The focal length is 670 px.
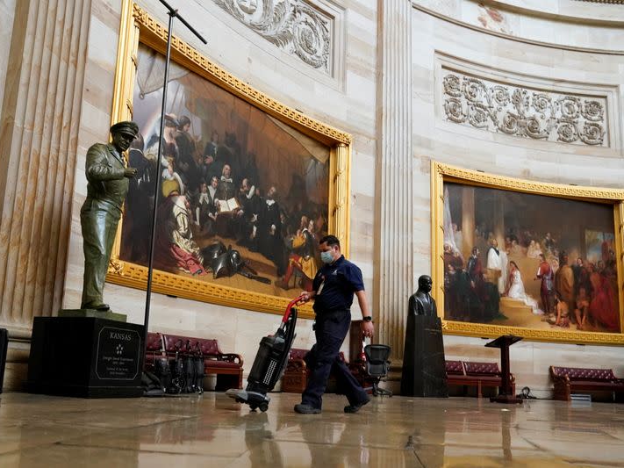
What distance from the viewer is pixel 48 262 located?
7.32 m

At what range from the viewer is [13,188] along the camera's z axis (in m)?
7.09

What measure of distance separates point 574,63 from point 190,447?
17123mm

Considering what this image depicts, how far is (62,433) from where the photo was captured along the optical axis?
126 inches

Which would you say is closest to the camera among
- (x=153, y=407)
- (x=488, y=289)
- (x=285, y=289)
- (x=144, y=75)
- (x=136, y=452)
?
(x=136, y=452)

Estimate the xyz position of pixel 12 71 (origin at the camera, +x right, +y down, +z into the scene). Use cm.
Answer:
(-331, -180, 742)

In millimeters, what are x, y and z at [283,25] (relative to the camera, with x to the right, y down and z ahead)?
(-559, -4011, 12894)

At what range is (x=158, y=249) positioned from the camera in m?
9.37

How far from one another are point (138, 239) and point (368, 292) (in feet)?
19.1

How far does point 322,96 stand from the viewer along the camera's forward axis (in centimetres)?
1339

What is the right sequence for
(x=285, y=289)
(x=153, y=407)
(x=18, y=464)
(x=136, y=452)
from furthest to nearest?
1. (x=285, y=289)
2. (x=153, y=407)
3. (x=136, y=452)
4. (x=18, y=464)

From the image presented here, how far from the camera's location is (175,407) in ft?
18.3

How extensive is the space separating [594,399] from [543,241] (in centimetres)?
372

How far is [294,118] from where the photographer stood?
40.6 feet

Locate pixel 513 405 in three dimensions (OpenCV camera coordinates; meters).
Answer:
(3.10, 2.63, 10.24)

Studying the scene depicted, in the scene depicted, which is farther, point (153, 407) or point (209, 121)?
point (209, 121)

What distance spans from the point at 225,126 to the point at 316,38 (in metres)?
3.83

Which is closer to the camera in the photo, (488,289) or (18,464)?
(18,464)

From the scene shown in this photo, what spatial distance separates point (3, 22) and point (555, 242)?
1273 centimetres

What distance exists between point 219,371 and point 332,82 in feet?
22.4

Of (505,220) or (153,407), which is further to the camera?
(505,220)

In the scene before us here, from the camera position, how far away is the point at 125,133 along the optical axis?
7.04 meters

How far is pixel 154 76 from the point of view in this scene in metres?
9.65
